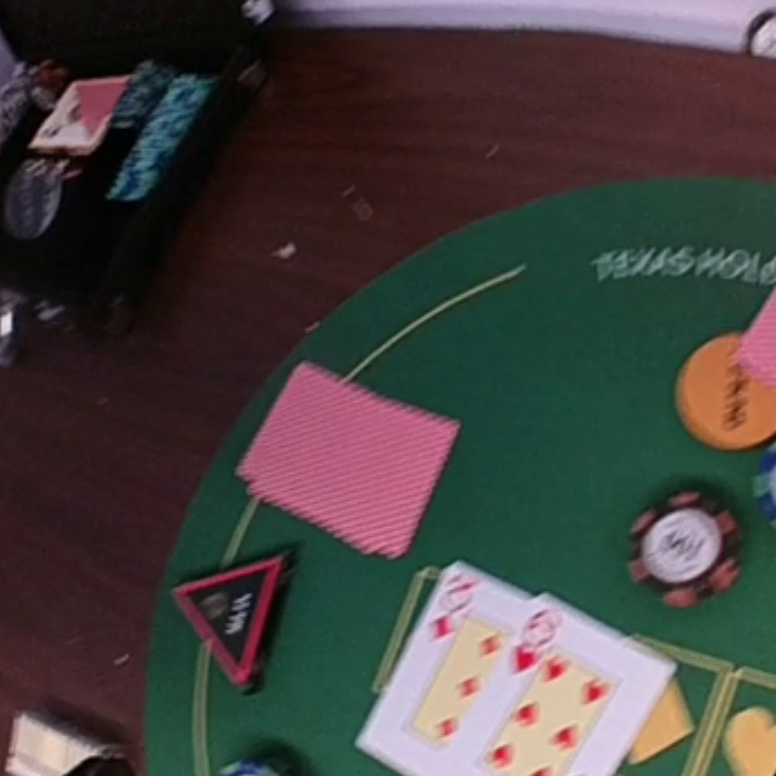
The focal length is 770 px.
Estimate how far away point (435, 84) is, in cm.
42.2
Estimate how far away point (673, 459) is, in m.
0.300
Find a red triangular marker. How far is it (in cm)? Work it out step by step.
Position in the image: (230, 603)
Edge pixels: (229, 571), (259, 673)
Apparent size = √((259 - 229)² + (673 - 571)²) = 106 px
Actual size ≈ 4.9 cm
Distance = focal length · actual size / apparent size = 770 · 4.9 / 106 = 35.6 cm
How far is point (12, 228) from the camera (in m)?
0.501
